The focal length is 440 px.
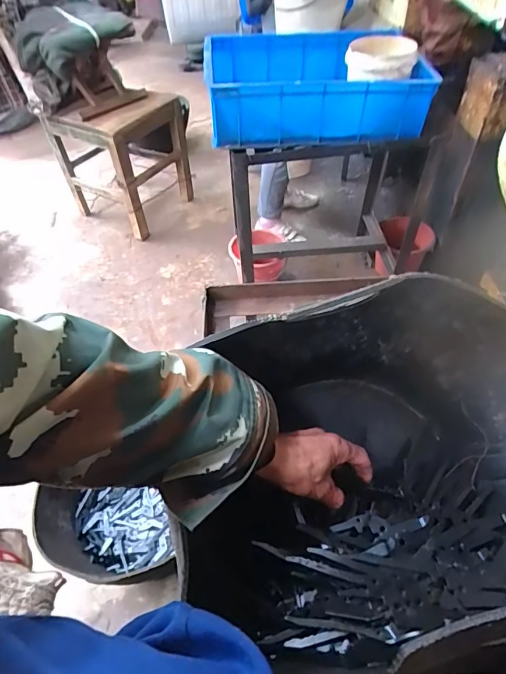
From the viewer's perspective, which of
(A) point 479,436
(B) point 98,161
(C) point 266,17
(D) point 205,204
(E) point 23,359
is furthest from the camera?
(B) point 98,161

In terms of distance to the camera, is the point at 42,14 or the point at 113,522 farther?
the point at 42,14

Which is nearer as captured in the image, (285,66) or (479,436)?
(479,436)

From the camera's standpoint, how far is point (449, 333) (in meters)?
0.46

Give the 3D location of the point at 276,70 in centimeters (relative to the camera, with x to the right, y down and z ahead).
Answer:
(6.2, -72.6, 120.0)

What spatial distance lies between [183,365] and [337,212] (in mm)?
1901

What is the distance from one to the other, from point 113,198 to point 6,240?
1.896ft

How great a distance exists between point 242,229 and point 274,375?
2.815ft

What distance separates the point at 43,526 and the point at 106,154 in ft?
6.93

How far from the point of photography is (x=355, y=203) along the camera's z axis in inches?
83.05

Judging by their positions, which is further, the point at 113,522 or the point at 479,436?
the point at 113,522

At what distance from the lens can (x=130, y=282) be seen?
1854mm

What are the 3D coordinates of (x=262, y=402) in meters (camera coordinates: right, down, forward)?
(0.009, 0.059, 0.398)

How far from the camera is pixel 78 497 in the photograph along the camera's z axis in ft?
3.62

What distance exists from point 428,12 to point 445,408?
1.20 metres

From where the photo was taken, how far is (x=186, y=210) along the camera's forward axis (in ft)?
7.25

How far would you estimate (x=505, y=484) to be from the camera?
1.585 feet

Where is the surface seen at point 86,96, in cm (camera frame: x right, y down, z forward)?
(-70.5, -102.0, 186.5)

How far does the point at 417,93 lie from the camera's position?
3.260 feet

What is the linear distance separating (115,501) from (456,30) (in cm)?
157.1

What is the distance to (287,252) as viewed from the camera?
1.58 m

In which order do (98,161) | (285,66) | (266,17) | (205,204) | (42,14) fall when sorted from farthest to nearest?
(98,161) > (205,204) > (42,14) > (266,17) > (285,66)

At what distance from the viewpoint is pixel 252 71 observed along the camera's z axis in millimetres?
1184
